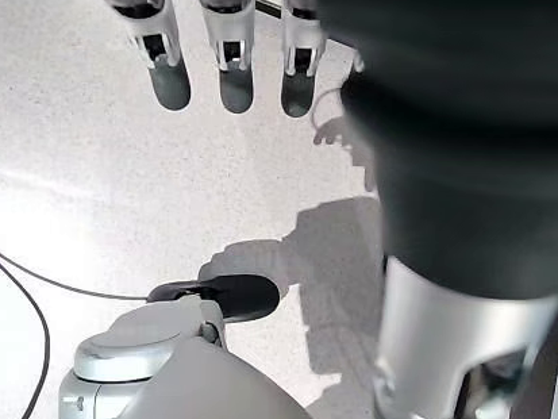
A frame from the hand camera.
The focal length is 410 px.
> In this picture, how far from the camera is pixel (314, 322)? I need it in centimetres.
62.3
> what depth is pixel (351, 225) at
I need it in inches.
26.0
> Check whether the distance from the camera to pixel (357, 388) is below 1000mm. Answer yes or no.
yes
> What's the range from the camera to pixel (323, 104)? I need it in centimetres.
67.4
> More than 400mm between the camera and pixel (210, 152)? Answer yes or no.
yes
